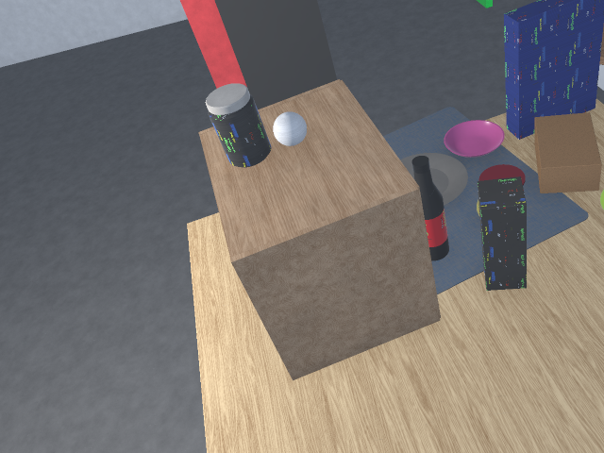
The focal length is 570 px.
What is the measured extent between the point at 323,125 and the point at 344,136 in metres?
0.058

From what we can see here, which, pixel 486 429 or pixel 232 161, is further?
pixel 232 161

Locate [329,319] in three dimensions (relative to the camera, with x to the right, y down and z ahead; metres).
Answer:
(0.046, 0.153, 0.944)

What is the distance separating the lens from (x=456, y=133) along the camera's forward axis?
1.375m

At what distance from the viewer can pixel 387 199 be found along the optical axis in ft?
2.683

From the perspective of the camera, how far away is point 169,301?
236.2 cm

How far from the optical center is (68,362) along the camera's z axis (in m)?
2.269

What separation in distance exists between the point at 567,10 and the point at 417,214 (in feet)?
2.079

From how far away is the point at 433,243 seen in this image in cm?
109.5

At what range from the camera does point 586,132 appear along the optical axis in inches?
46.23

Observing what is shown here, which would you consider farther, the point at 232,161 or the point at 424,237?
the point at 232,161

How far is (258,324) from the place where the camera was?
113.9 cm

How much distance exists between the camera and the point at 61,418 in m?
2.085

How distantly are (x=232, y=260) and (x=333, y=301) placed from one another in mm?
196

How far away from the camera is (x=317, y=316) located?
3.056ft

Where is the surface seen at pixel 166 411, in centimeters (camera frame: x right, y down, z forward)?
(-46.3, 63.2, 198.6)

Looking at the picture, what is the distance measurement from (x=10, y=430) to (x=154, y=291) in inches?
27.88

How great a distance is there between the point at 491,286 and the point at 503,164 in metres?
0.357

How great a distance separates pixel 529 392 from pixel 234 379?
1.681 feet

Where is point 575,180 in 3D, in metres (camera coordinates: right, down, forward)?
(0.554, -0.093, 1.139)
